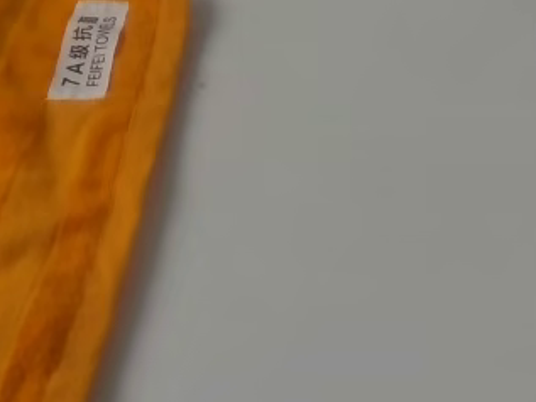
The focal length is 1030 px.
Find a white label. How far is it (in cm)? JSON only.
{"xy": [83, 71], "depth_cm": 52.4}
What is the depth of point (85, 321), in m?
0.428
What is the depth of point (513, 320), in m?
0.440
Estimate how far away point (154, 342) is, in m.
0.427
